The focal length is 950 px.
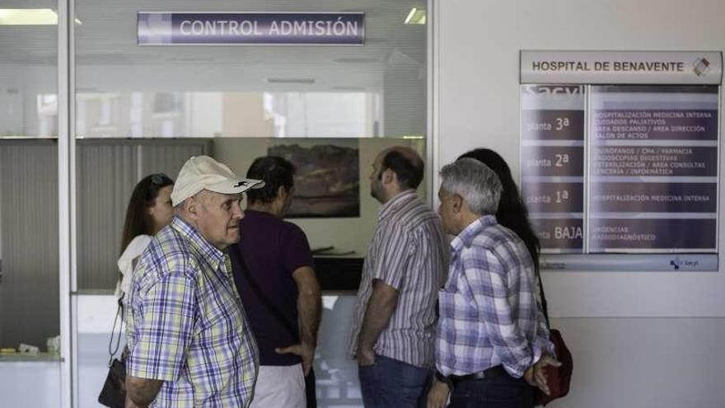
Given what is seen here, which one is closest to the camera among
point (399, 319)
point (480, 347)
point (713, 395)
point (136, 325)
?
point (136, 325)

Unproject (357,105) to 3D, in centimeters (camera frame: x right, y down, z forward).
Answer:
(-3, -49, 478)

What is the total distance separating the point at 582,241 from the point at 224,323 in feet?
8.17

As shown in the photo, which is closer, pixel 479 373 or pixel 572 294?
pixel 479 373

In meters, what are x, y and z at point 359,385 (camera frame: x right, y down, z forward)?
(-0.01, 0.92, 4.82)

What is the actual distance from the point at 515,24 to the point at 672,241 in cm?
134

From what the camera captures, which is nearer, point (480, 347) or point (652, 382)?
point (480, 347)

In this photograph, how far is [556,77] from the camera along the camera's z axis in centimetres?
469

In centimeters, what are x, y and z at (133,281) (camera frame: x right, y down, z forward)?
(-65, 22, 271)

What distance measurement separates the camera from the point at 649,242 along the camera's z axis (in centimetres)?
474

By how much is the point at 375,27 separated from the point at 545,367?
6.79 ft

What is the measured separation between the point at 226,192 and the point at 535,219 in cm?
226

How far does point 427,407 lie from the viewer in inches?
149

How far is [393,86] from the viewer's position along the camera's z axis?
4797mm

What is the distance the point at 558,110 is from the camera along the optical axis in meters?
4.70

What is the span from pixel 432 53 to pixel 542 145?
709mm

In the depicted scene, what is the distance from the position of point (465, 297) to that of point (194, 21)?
228cm

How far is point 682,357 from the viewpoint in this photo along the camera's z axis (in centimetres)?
481

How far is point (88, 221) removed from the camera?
4844 mm

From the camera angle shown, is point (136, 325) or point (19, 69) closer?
point (136, 325)

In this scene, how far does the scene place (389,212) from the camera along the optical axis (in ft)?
13.7

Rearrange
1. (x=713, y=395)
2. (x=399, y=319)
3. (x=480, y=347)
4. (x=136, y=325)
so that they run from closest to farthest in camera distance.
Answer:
(x=136, y=325) → (x=480, y=347) → (x=399, y=319) → (x=713, y=395)

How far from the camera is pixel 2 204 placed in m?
4.99
